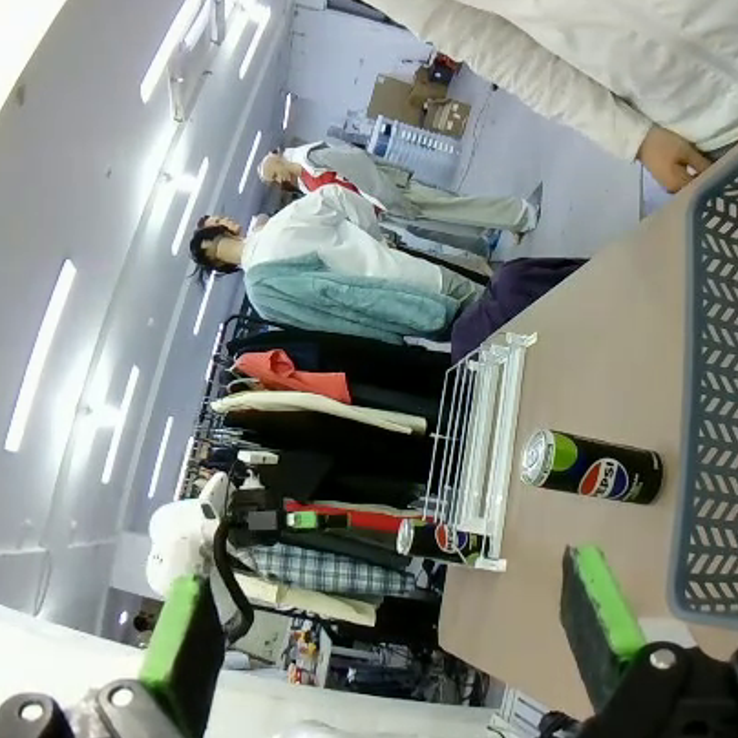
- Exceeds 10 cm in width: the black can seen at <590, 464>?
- nope
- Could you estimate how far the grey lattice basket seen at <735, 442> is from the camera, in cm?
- about 42.0 cm
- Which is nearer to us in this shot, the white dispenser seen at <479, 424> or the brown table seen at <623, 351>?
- the brown table
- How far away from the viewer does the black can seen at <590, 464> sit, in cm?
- about 59.8 cm
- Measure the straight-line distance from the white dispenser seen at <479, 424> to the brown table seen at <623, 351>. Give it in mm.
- about 450 mm
